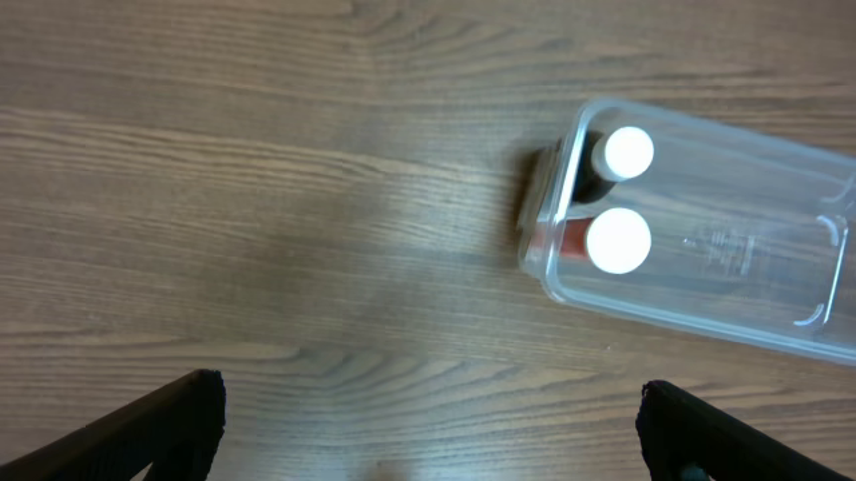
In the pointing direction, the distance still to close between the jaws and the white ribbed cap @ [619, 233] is 13.4 cm.
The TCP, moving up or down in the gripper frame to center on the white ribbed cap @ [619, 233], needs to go 2.3 cm down.
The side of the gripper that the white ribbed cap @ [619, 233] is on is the right.
